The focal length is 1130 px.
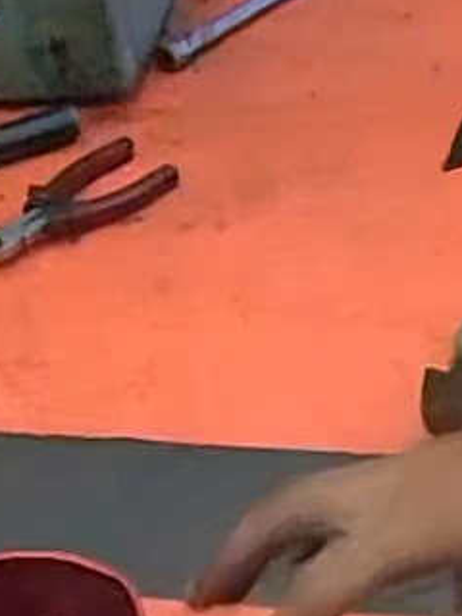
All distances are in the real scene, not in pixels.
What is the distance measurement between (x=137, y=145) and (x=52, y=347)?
0.213m

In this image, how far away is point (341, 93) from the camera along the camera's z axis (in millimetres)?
915

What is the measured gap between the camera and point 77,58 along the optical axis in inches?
34.46

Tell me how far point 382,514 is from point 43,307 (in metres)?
0.379

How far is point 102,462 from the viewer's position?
614 millimetres

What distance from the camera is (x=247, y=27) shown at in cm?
99.2

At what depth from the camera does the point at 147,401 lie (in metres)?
0.678

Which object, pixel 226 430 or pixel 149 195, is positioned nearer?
pixel 226 430

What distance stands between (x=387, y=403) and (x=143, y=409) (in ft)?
0.477

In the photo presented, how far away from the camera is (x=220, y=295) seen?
0.712 metres

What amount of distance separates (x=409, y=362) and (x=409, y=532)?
0.330m

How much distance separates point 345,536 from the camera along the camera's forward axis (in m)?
0.371

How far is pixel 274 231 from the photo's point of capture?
76.1cm

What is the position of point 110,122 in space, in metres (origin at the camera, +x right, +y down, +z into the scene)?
(-0.092, -0.142, 0.859)

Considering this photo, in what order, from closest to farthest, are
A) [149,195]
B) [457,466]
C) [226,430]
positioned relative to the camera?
1. [457,466]
2. [226,430]
3. [149,195]

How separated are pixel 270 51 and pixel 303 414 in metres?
0.402

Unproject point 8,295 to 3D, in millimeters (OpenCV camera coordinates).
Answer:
(-141, -8, 715)

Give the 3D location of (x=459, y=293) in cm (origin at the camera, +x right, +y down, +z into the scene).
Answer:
(14.4, -0.9, 72.5)

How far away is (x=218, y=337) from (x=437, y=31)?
0.406 metres

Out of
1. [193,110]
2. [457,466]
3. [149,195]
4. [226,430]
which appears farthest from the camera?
[193,110]

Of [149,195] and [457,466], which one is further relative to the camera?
[149,195]

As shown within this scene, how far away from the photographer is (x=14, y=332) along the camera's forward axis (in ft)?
2.280
